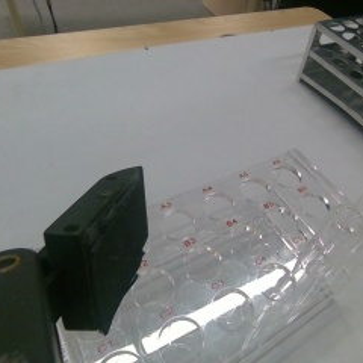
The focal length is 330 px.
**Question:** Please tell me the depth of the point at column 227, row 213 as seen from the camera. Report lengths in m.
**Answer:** 0.169 m

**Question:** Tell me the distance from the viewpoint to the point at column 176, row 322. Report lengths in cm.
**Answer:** 13.8 cm

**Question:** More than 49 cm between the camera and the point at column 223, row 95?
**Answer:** no

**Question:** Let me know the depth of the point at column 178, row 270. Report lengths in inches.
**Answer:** 5.8 in

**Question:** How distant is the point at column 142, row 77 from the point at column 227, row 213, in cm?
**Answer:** 24.6 cm

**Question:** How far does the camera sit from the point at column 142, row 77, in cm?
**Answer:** 36.7 cm

